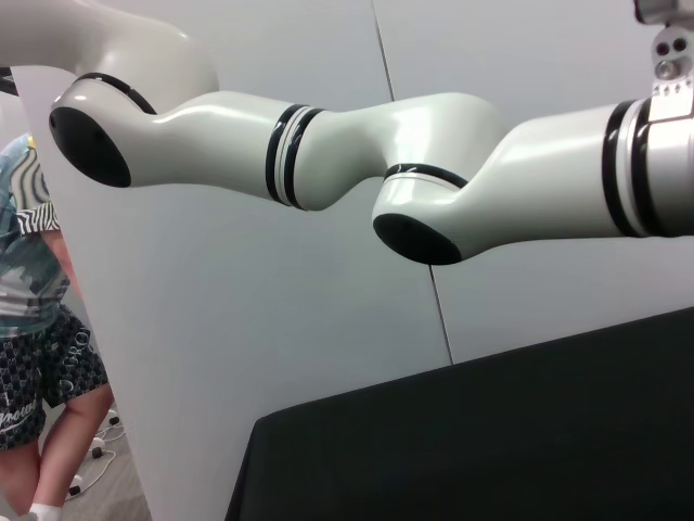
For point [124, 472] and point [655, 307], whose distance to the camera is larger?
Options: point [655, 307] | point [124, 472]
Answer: point [124, 472]
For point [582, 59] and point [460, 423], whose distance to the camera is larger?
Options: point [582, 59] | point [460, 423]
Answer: point [582, 59]
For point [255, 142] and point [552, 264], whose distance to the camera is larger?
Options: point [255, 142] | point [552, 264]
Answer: point [552, 264]
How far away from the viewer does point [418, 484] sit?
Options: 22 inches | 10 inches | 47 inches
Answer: 22 inches
